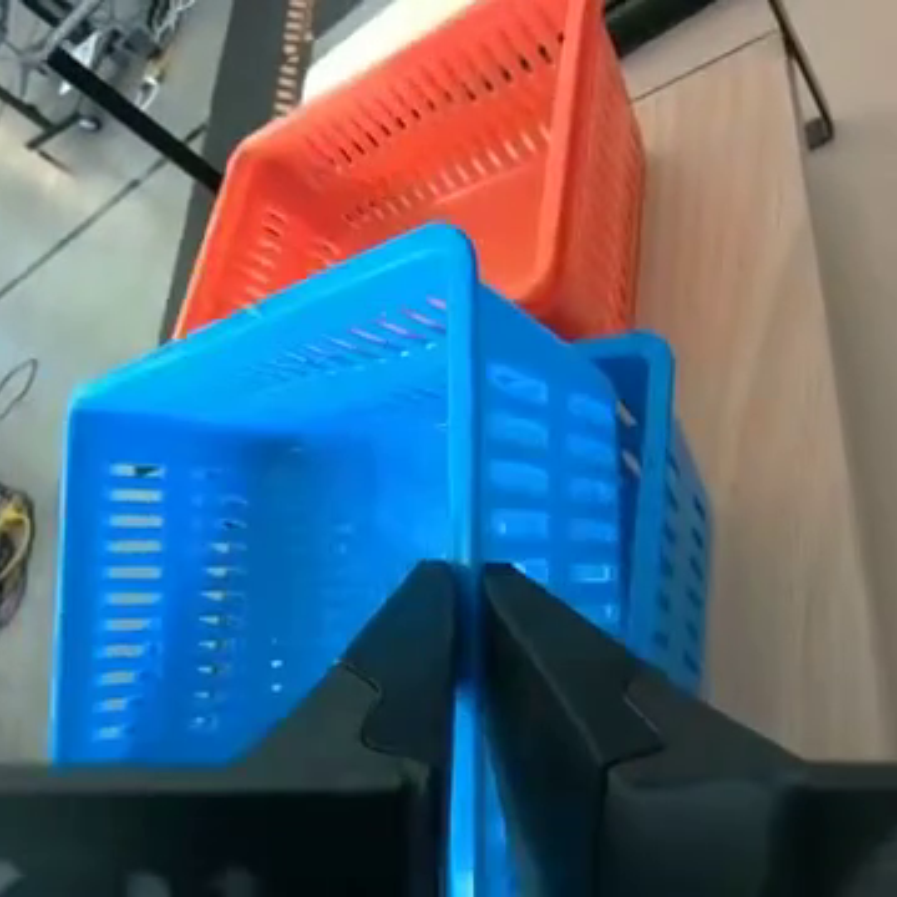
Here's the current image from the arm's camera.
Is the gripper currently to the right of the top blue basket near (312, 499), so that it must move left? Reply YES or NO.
YES

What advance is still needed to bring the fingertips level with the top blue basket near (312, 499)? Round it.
around 4 inches

